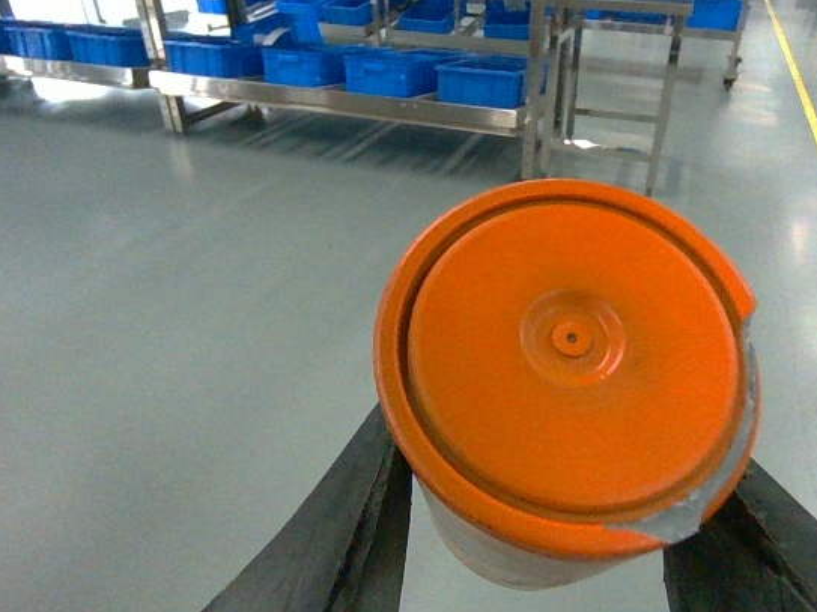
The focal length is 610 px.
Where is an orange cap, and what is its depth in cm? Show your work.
Pixel: (560, 361)
Opposite edges: (405, 256), (719, 466)
Size in the image = sqrt((719 - 405)**2 + (466 - 256)**2) = 378 px
Real size ~ 4.1 cm
Distance from the camera = focal length * real size / size in the image = 610 * 4.1 / 378 = 6.6 cm
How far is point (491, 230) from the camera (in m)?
0.070
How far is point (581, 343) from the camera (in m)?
0.067
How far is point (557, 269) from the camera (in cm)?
6.8
